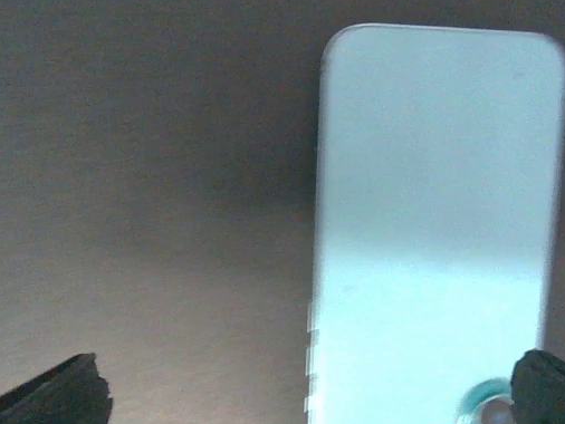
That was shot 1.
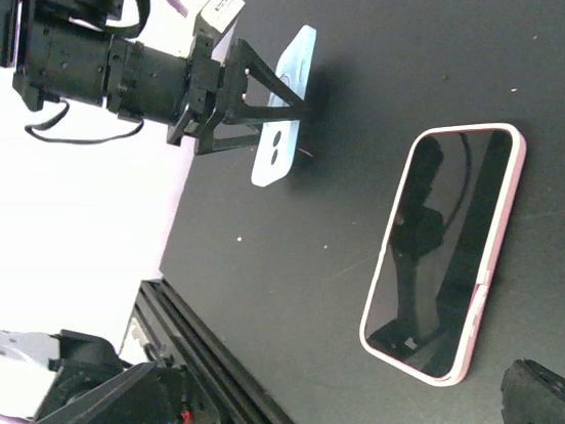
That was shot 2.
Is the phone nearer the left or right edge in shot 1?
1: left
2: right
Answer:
2: right
